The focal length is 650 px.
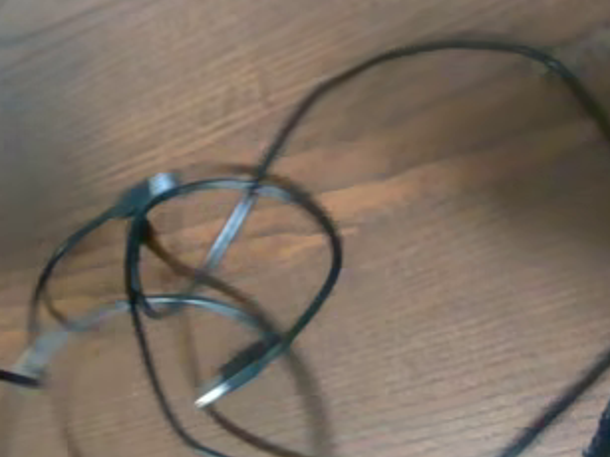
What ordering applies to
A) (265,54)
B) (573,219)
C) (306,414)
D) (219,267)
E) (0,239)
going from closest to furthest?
(573,219) < (306,414) < (219,267) < (265,54) < (0,239)

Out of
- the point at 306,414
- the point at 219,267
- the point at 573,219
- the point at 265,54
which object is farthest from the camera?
the point at 265,54

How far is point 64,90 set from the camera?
415mm

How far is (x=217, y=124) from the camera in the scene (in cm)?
35.9

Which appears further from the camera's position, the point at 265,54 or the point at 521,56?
the point at 265,54

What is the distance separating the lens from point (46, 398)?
0.356 metres

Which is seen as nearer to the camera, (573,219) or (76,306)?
(573,219)

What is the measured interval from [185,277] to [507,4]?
0.681 feet

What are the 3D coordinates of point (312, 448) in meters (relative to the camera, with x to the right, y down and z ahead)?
(0.003, 0.100, 0.292)

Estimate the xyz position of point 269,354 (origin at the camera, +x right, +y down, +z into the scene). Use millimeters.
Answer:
(-18, 61, 312)

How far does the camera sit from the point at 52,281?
377 mm

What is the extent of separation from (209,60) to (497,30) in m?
0.158

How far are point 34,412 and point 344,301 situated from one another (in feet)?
0.640

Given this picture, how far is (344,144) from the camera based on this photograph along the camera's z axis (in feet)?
1.070

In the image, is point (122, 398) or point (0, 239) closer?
point (122, 398)

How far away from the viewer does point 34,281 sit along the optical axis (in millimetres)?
382

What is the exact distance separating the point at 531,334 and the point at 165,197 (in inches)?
7.96

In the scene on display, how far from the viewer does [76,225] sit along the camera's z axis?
1.249 feet

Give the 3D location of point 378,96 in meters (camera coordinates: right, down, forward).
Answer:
(0.036, -0.065, 0.326)

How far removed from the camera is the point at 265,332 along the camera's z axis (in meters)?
0.316

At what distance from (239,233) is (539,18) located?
0.175 metres

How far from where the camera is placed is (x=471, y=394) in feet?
0.897

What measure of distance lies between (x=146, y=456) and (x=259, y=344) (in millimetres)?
84
